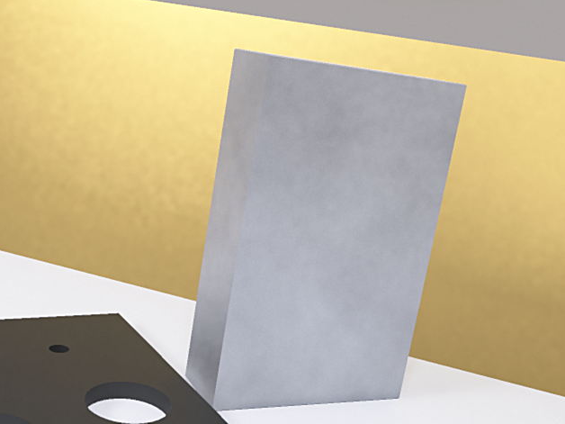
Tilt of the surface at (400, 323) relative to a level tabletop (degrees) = 90
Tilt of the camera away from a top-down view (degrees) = 78
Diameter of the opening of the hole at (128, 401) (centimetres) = 5
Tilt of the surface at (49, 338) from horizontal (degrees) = 0
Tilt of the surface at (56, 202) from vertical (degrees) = 0
